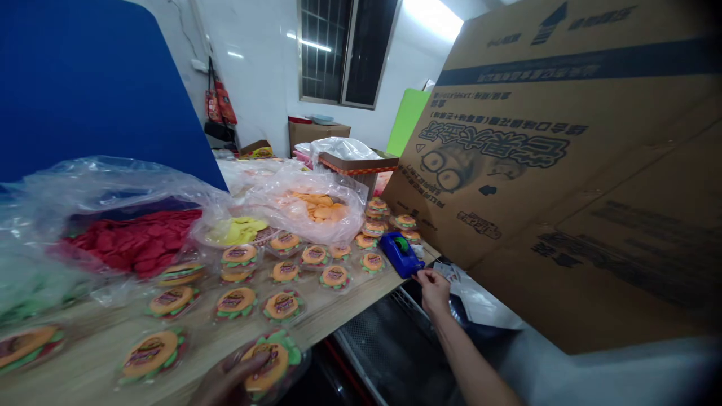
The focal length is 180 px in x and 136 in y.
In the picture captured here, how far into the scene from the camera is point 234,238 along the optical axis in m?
0.491

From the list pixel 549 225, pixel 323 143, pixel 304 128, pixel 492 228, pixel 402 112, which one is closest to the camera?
pixel 549 225

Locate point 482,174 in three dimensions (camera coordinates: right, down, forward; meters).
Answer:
(0.323, -0.095, 0.439)

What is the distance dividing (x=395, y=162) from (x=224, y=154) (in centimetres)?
127.2

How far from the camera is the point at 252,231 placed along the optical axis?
21.11 inches

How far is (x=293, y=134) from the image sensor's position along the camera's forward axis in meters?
1.741

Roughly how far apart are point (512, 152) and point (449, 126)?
0.637 feet

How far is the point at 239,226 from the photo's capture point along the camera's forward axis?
1.707ft

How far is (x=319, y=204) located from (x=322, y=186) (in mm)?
121

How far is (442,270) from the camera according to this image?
83.3cm

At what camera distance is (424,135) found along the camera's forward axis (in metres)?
0.569

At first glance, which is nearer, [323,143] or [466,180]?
[466,180]

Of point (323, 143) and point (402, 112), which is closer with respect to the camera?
point (323, 143)

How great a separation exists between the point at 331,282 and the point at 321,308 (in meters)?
0.064

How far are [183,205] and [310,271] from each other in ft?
1.636

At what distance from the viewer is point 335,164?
22.32 inches

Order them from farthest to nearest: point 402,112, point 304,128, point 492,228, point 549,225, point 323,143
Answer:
point 304,128, point 402,112, point 323,143, point 492,228, point 549,225

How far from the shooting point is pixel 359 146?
2.210 ft

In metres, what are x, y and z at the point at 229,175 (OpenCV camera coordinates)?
(-0.499, -0.144, 0.713)

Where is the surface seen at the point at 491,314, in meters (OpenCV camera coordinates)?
(0.498, 0.536, 0.635)

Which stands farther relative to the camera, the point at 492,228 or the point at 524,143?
the point at 492,228

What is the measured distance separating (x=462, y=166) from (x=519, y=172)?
5.00 inches

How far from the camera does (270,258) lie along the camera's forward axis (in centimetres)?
46.3
